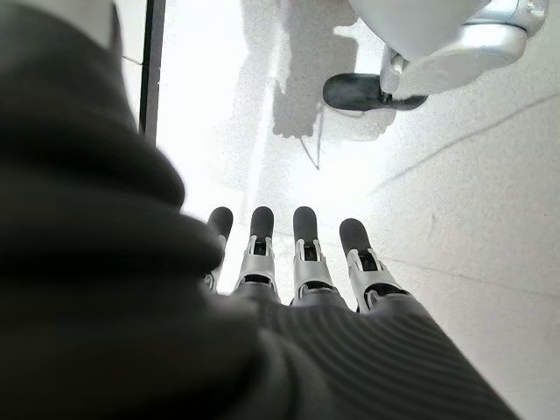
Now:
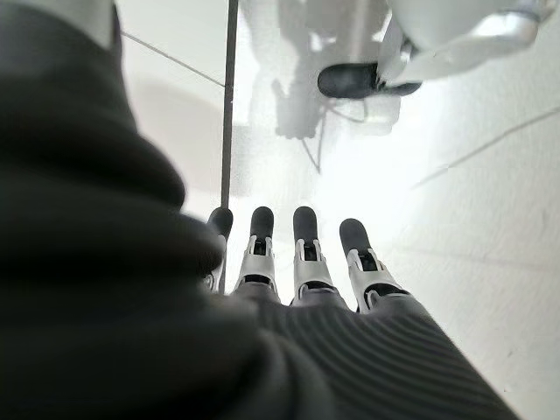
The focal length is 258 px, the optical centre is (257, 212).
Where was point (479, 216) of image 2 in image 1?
[380, 226]
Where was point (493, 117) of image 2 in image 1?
[394, 136]
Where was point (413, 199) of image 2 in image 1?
[324, 206]
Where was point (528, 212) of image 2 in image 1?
[421, 225]
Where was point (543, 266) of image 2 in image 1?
[434, 275]
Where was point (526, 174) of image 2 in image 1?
[420, 190]
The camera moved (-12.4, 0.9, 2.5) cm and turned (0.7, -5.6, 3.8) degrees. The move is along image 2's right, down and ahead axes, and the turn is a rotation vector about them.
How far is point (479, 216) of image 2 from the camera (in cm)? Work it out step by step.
In image 1: (380, 226)
Lens distortion: small
With the camera's turn undone = (380, 226) rotated by (-0.7, 5.6, -3.8) degrees = (413, 221)
Disparity in x = 413 - 479 = -66 px
Pixels from centre = 413 - 257 = 156 px
Depth = (focal length * move right - pixels from centre * move ahead) / disparity = (258 * (-12.4) - 156 * 2.5) / (-66) = (-3199.2 - 390) / (-66) = -3589.2 / (-66) = 54.4 cm
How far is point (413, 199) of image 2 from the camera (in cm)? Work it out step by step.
In image 1: (324, 206)
Lens distortion: small
With the camera's turn undone = (324, 206) rotated by (-0.7, 5.6, -3.8) degrees = (351, 204)
Disparity in x = 351 - 413 = -62 px
Pixels from centre = 351 - 257 = 94 px
Depth = (focal length * move right - pixels from centre * move ahead) / disparity = (258 * (-12.4) - 94 * 2.5) / (-62) = (-3199.2 - 235) / (-62) = -3434.2 / (-62) = 55.4 cm
